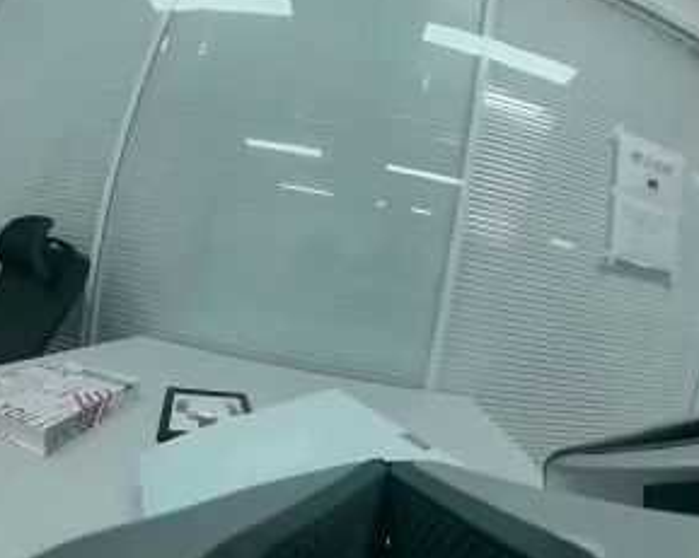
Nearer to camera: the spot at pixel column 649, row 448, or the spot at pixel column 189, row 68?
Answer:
the spot at pixel column 649, row 448
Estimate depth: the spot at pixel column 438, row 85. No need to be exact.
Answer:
1046 millimeters
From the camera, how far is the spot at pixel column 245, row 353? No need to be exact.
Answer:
1032 millimeters
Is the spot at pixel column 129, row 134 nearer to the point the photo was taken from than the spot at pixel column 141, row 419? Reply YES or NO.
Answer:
NO
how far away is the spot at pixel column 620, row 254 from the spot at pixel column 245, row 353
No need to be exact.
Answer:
1232 millimeters
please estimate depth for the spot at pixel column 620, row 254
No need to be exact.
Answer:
1027 millimeters
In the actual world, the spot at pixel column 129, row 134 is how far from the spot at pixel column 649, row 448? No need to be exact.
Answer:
1364 millimeters
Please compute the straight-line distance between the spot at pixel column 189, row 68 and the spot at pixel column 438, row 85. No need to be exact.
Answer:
801 millimeters
